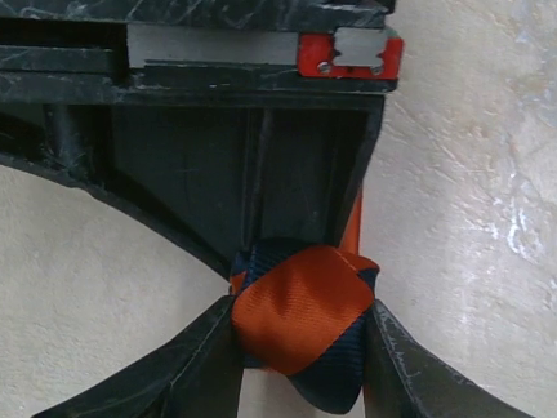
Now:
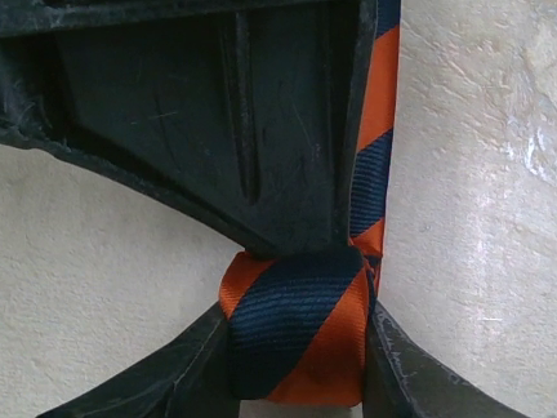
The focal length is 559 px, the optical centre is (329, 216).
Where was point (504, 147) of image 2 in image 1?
[489, 227]
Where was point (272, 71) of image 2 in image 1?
moved
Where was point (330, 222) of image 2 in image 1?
moved
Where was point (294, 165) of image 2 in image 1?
moved
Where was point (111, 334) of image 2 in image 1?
hidden
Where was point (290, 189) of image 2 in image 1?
moved
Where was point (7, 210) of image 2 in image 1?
[35, 280]
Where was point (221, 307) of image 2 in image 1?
on the gripper
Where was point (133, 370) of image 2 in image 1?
on the gripper
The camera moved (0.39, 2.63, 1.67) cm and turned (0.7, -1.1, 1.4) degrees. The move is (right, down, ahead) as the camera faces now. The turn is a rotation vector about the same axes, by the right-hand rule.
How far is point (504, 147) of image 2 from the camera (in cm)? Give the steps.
In image 1: (489, 227)
Lens distortion: small
Corrected for the turn = (489, 227) rotated by (-0.7, 1.1, -1.4) degrees = (501, 230)
Parallax in y = 230 - 147 = 83 px
Pixels from centre = 230 - 216 = 14 px
Depth = (focal length * move down - pixels from centre * move ahead) / parallax = (559 * 2.63 - 14 * 1.67) / 83 = (1470.17 - 23.38) / 83 = 1446.79 / 83 = 17.4 cm
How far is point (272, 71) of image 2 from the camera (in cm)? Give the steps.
In image 1: it moved, so can't triangulate
Depth ≈ 10.6 cm
